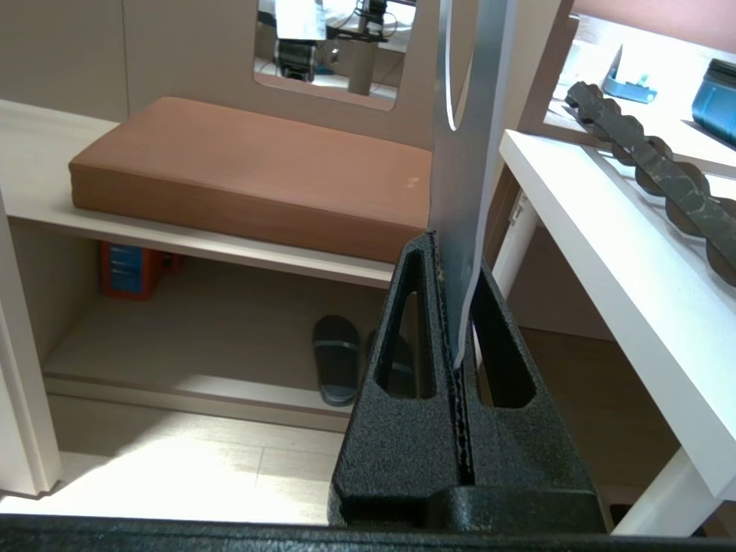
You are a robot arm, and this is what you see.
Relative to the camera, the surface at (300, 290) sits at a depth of 138.7 centimeters.
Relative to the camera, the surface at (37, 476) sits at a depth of 87.0 centimeters.
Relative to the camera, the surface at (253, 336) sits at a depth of 123.1 centimeters.
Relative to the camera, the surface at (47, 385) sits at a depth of 105.1 centimeters.
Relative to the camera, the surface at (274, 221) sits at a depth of 90.4 centimeters.
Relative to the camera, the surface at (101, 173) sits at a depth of 86.7 centimeters.
